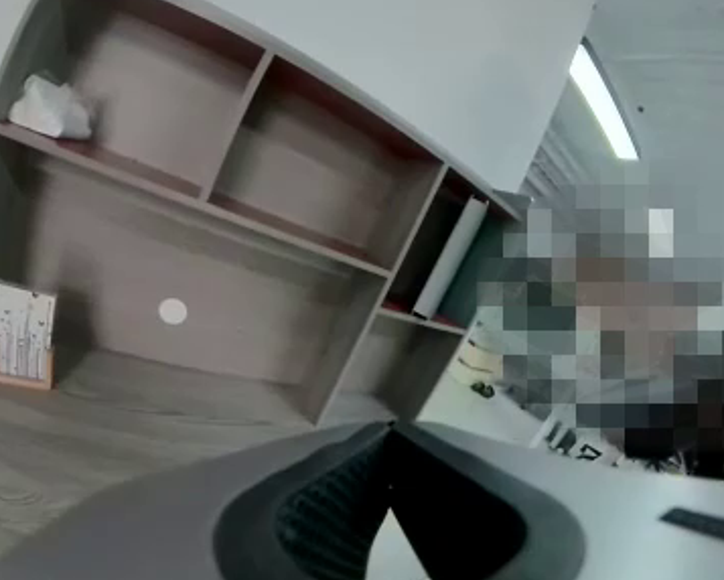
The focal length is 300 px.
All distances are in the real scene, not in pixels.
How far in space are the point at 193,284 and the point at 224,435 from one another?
0.263 metres

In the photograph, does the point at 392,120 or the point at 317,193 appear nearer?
the point at 392,120

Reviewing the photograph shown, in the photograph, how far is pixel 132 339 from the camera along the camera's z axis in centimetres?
50.4

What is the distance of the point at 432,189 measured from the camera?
0.476m

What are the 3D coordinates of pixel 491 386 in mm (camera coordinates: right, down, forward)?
(1375, 1048, 3023)

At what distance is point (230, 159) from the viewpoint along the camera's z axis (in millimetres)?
457

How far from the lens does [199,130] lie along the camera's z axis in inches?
16.54

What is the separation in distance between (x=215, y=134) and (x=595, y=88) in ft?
6.795

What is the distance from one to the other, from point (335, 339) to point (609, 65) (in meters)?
2.642

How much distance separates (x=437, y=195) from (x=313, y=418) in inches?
21.43

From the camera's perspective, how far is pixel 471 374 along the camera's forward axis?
3020mm

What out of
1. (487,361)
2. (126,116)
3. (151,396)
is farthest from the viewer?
(487,361)

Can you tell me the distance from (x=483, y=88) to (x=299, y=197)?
0.478 m

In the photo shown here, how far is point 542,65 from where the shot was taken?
598mm

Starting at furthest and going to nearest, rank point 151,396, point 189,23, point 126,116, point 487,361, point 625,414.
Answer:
1. point 487,361
2. point 151,396
3. point 126,116
4. point 189,23
5. point 625,414

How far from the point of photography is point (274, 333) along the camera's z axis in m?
0.619

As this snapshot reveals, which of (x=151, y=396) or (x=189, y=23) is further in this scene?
(x=151, y=396)

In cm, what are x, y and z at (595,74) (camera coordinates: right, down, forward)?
(130.1, -122.2, 120.1)

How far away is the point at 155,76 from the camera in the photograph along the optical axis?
35.7cm

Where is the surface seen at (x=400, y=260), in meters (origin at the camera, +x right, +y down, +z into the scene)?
(0.065, -0.050, 0.506)

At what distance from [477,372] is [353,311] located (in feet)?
9.371

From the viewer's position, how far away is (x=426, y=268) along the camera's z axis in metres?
0.707

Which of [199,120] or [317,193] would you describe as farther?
[317,193]
